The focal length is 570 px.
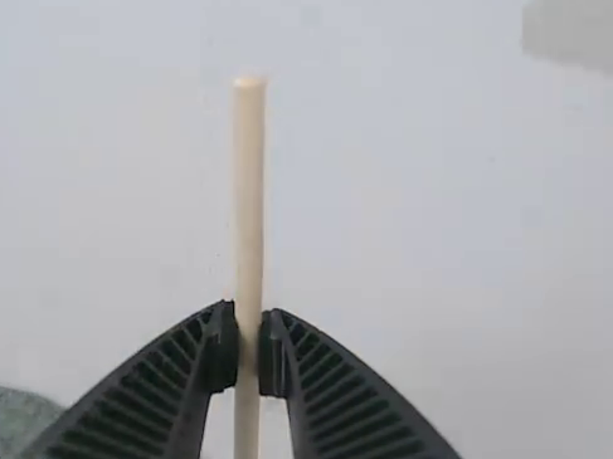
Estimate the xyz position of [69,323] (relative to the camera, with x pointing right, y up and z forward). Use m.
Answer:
(-0.171, -0.068, 0.410)

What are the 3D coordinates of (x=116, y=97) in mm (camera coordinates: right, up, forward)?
(-111, 77, 326)

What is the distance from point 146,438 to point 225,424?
35.3 cm

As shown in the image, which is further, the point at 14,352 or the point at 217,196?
the point at 14,352

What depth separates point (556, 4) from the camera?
25.5 cm

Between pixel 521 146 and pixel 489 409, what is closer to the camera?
pixel 521 146

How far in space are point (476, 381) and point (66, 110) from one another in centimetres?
29.4

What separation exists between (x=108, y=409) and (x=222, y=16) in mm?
245

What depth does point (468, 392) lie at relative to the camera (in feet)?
1.140

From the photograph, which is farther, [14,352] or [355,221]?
[14,352]

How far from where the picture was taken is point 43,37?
0.322 m

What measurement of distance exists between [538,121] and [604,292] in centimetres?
9.8

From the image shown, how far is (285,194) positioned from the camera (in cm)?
32.4

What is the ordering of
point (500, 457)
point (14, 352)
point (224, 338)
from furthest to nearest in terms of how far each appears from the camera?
point (14, 352) > point (500, 457) > point (224, 338)

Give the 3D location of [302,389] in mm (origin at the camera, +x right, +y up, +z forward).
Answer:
(-1, -28, 102)

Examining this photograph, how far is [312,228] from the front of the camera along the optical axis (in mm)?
328

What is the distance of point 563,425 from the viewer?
34.0 centimetres

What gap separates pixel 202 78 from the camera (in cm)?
30.8

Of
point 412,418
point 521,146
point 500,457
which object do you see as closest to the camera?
point 412,418

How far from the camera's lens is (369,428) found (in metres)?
0.092

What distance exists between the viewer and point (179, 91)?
0.314 m

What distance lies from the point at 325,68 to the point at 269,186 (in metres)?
0.074

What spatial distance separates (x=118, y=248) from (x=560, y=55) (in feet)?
0.914
